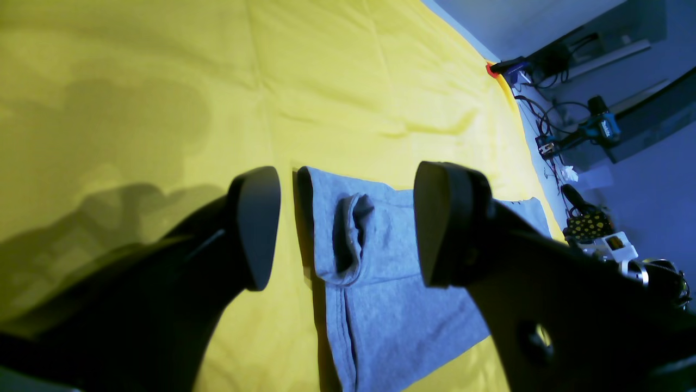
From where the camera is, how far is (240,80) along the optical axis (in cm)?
25.0

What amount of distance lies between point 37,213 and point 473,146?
0.59m

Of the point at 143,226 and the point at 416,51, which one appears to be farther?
the point at 416,51

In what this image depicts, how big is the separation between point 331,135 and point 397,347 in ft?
0.70

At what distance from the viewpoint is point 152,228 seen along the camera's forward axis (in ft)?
0.59

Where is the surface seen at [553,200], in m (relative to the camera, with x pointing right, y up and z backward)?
(0.658, -0.002, -0.968)

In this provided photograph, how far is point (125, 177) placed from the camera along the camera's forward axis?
0.584 ft

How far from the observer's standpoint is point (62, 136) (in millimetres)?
164

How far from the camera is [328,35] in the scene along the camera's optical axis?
1.154 feet

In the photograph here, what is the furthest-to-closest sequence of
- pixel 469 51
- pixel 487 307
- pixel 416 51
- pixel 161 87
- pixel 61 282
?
pixel 469 51
pixel 416 51
pixel 161 87
pixel 61 282
pixel 487 307

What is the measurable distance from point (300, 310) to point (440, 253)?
169 millimetres

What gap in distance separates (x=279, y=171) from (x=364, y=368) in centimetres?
17.4

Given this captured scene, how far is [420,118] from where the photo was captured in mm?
452

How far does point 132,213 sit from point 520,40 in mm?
1025

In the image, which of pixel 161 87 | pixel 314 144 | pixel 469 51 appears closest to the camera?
pixel 161 87

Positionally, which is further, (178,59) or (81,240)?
(178,59)

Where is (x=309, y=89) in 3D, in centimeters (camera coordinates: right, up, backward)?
(-4.5, 11.4, -30.6)

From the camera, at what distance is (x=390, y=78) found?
426 millimetres

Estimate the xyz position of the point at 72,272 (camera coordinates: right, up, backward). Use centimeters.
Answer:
(-14.6, -3.8, -15.1)

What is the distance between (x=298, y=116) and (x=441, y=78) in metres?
0.38

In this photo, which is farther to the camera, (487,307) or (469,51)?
(469,51)

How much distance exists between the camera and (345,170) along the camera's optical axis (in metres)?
0.31

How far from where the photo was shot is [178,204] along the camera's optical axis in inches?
7.59
